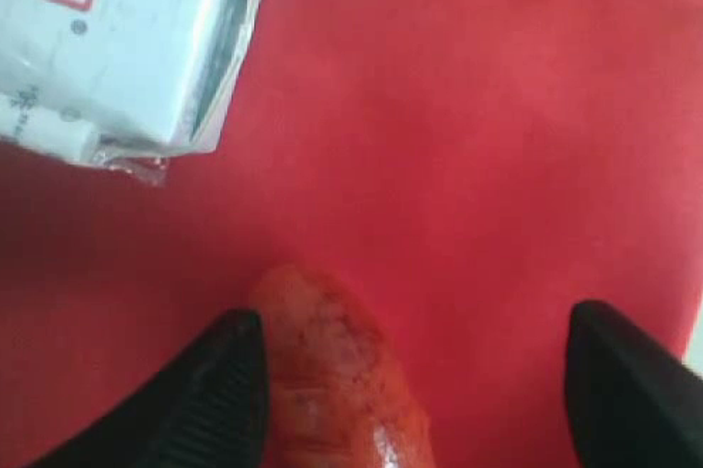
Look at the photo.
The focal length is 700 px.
The distance between the lens and the sausage @ x=350, y=424 is 5.1 inches.
I need to move sideways to line up with the sausage @ x=350, y=424, and the move is 0.5 inches to the left.
In the wrist camera image, the vertical offset of the sausage @ x=350, y=424 from the gripper's pointing line is 0.7 inches down.
